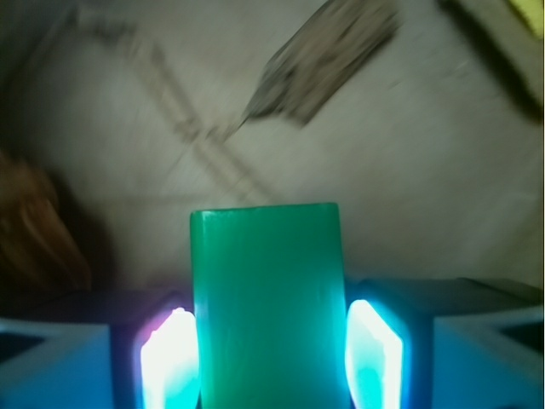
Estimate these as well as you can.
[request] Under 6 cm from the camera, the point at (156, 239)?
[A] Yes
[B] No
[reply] B
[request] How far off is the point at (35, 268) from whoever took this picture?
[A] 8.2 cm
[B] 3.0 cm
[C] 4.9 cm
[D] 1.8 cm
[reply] A
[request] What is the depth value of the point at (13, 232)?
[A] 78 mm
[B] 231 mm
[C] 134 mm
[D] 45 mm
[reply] A
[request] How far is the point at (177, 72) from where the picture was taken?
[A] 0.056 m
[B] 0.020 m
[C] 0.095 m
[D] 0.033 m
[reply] C
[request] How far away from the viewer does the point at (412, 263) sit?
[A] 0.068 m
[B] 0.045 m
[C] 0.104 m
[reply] C
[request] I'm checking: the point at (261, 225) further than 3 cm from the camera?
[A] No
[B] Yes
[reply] B
